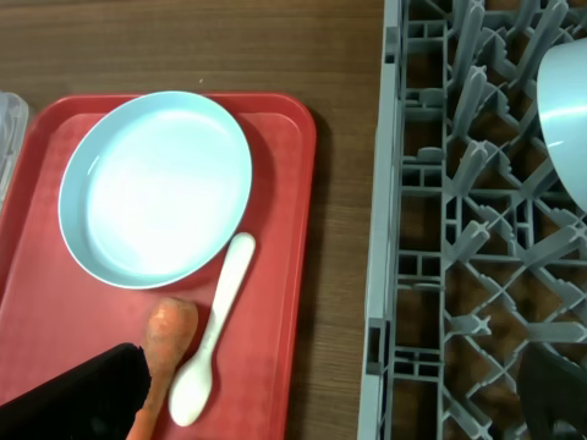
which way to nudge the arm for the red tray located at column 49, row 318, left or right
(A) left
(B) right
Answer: A
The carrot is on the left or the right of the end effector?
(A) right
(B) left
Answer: B
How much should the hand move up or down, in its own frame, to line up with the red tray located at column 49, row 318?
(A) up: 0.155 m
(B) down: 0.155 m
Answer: B
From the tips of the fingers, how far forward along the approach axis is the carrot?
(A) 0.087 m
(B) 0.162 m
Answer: B
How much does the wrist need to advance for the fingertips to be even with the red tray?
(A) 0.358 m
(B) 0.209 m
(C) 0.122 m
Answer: B
